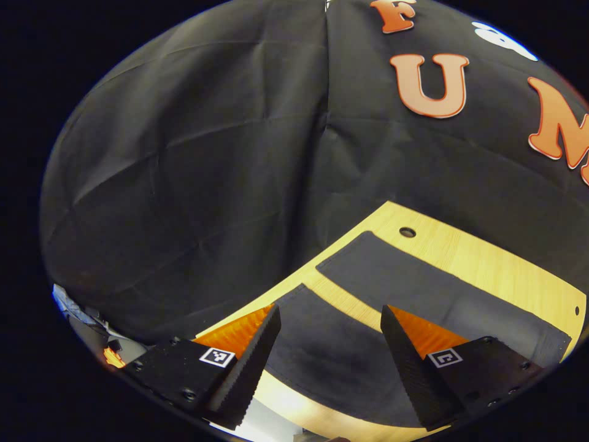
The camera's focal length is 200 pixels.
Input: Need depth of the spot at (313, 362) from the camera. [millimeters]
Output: It's roughly 222 mm from the lens.
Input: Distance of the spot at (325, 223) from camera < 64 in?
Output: yes
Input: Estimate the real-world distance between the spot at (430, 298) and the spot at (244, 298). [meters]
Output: Straight line: 0.854 m.
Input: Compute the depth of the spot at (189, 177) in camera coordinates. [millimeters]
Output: Estimated at 562 mm.
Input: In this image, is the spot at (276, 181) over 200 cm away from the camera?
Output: no
